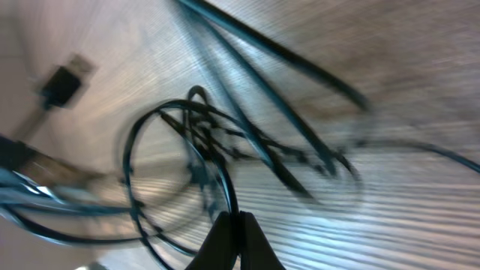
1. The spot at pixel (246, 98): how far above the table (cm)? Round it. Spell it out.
zero centimetres
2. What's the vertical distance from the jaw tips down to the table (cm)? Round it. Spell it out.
eleven centimetres
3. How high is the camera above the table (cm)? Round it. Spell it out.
seventeen centimetres
